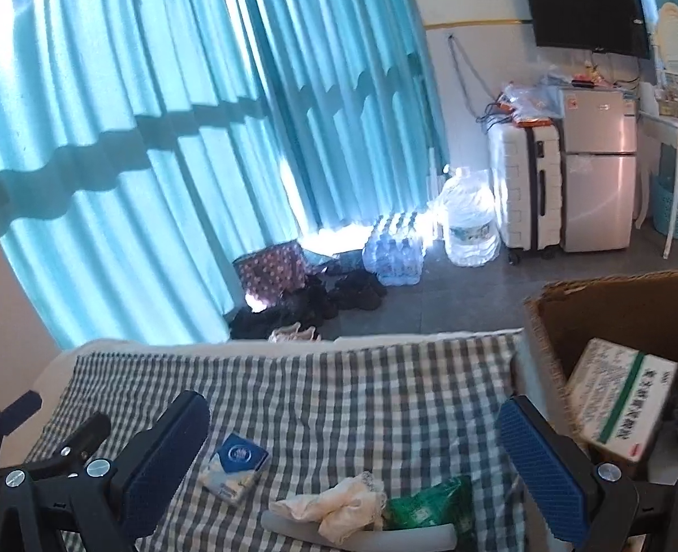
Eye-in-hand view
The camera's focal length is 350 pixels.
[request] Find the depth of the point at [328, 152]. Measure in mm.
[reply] 1954 millimetres
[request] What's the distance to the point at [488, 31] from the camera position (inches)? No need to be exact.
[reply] 52 inches
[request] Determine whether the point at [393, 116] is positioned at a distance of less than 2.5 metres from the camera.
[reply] yes
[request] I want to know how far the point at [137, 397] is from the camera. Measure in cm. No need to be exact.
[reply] 46 centimetres
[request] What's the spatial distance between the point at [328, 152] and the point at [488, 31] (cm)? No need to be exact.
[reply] 113 centimetres
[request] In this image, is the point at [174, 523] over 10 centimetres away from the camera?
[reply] yes
